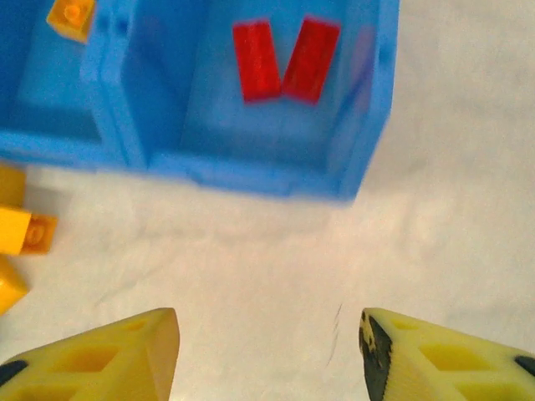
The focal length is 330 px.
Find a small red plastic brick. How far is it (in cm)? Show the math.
Location: (253, 38)
Edge pixels: (251, 23), (263, 100)
Span in the image = sqrt((263 - 251)^2 + (100 - 23)^2) = 78 px
Real span ≈ 6.4 cm
Depth = focal length * real span / span in the image = 330 * 6.4 / 78 = 27.1 cm
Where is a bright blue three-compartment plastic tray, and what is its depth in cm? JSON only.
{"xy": [144, 99], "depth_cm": 20.1}
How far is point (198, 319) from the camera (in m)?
0.26
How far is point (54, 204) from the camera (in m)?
0.28
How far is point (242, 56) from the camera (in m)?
0.27
